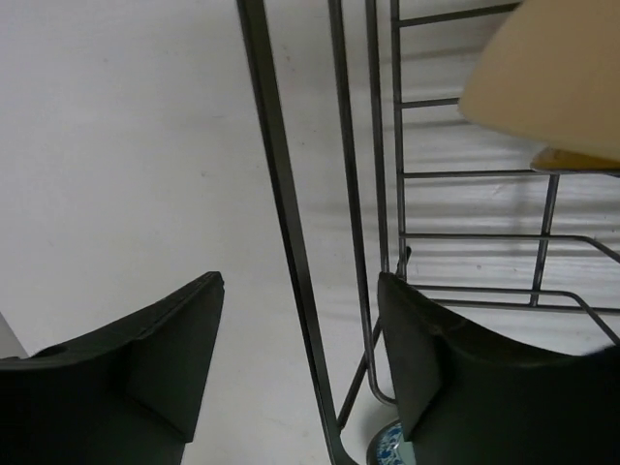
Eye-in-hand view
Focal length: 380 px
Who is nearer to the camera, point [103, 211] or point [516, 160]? point [516, 160]
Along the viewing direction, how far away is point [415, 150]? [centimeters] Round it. around 18 cm
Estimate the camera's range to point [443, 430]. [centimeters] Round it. around 8 cm
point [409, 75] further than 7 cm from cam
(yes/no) yes
